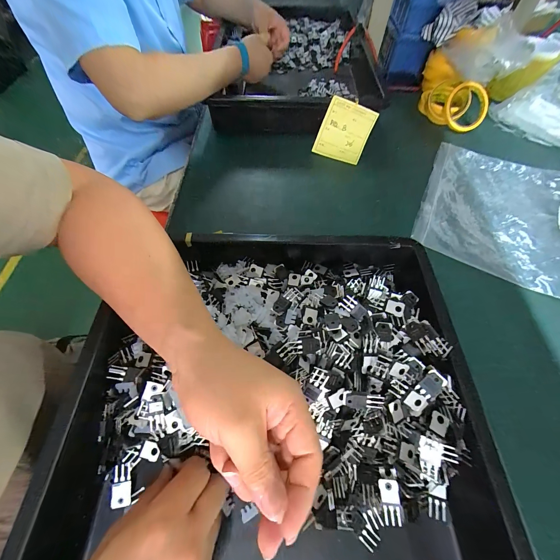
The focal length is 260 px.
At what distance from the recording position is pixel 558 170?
1.716 feet

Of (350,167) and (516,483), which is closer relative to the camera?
(516,483)

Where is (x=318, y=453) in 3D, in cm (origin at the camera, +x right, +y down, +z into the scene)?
(2.5, 11.2, 16.6)

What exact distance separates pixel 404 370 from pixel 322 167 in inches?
16.66

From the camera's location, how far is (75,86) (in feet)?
1.74

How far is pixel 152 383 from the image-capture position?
10.30 inches

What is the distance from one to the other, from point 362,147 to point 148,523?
62.4cm

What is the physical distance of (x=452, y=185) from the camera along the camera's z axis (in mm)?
484

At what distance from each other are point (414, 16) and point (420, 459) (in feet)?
3.17

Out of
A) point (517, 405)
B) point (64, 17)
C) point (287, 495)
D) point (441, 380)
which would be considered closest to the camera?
point (287, 495)

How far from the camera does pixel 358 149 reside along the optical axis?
0.53m

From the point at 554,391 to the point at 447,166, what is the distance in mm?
415

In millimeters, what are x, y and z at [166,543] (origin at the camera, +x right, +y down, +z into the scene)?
(-74, 171, 166)

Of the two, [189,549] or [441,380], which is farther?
[441,380]

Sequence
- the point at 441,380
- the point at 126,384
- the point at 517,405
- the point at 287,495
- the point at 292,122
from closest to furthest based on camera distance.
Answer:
the point at 287,495 → the point at 441,380 → the point at 126,384 → the point at 517,405 → the point at 292,122

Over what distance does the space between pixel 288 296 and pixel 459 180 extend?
45.4 centimetres

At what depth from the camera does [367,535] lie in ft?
0.76

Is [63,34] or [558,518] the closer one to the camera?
[558,518]

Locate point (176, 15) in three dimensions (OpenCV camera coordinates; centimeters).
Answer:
(-23.3, -59.7, 57.8)

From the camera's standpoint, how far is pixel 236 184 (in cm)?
52.5

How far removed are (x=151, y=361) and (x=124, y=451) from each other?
89mm

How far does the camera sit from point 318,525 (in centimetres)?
22.7

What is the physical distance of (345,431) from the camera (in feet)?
0.79
